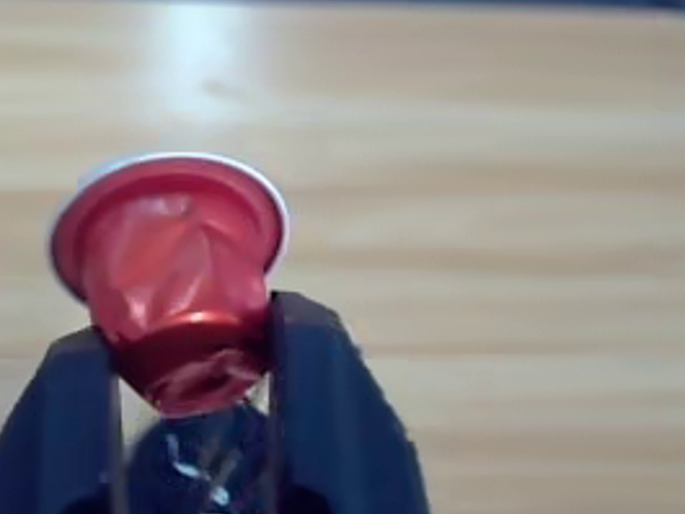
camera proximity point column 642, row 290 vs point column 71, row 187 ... point column 71, row 187
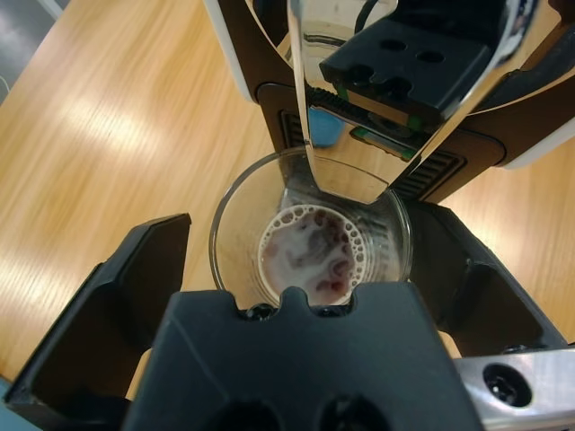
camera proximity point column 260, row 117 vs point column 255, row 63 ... point column 255, row 63
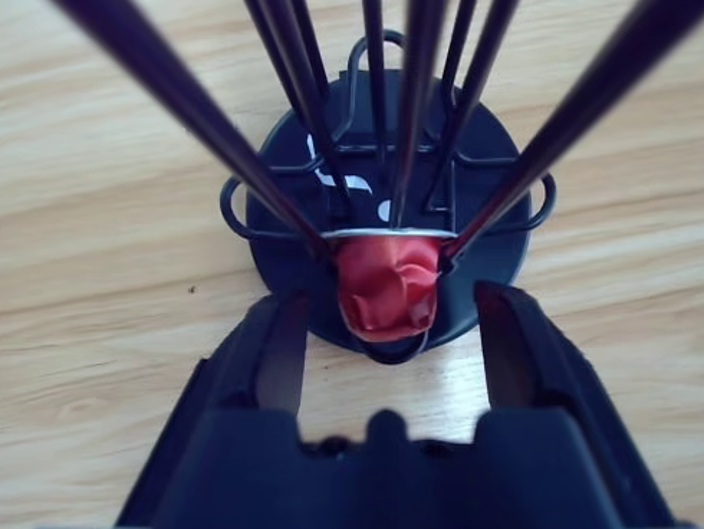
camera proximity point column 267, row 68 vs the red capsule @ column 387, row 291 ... the red capsule @ column 387, row 291
